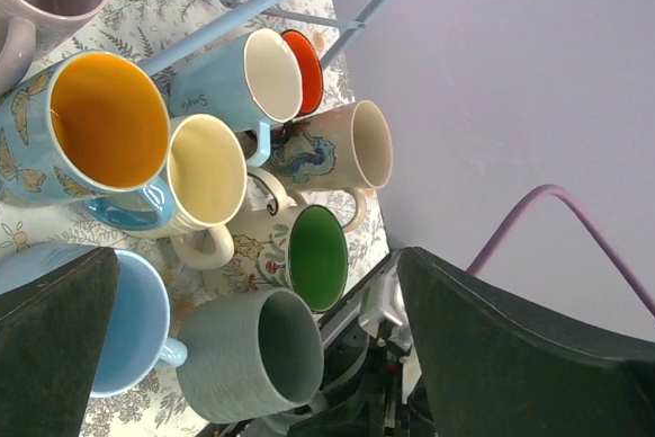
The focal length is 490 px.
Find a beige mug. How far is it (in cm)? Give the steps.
Location: (333, 157)
Endpoints: (312, 191), (374, 103)
Apparent size = √((374 − 312)² + (191 − 103)²) = 108 px
Actual size ≈ 11.4 cm
Distance from the camera = focal length × actual size ÷ apparent size = 490 × 11.4 ÷ 108 = 51.7 cm
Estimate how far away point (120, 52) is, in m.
0.433
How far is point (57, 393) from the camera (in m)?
0.105
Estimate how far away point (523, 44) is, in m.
0.675
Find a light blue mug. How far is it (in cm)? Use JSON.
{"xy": [236, 83], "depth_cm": 39.8}
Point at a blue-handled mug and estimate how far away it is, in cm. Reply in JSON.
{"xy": [78, 123], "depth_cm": 35.7}
